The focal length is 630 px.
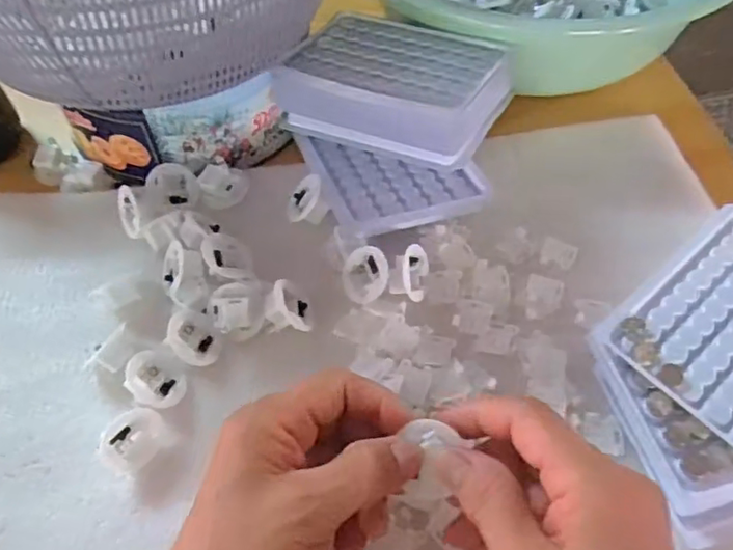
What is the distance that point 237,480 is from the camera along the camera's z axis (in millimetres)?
235

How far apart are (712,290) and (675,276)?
1.9 centimetres

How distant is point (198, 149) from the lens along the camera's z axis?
1.355 ft

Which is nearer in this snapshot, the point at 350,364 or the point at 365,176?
the point at 350,364

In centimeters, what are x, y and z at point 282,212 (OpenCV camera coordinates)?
(-5.4, -4.0, 40.3)

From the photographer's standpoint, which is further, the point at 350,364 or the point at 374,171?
the point at 374,171

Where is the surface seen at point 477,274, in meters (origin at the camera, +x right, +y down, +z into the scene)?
(0.066, 0.000, 0.373)

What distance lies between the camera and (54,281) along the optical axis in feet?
1.248

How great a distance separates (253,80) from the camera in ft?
1.294

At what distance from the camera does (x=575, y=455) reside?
0.224 metres

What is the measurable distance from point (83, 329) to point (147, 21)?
0.579 ft

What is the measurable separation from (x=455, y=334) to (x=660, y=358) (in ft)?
0.345

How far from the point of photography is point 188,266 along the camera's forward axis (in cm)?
36.4

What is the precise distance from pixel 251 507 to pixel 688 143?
0.392 meters

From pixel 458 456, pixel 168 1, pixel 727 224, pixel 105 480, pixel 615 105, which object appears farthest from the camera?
pixel 615 105

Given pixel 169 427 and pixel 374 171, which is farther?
pixel 374 171

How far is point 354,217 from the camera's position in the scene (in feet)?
1.207

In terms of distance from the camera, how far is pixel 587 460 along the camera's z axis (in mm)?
223

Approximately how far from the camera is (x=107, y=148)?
42.3cm

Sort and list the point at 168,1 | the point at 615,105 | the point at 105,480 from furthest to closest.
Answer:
1. the point at 615,105
2. the point at 105,480
3. the point at 168,1

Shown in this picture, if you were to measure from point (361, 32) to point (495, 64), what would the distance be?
9.8cm

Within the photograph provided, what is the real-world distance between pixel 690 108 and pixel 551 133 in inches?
4.35

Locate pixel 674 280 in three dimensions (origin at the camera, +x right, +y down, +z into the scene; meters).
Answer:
(0.164, 0.003, 0.335)
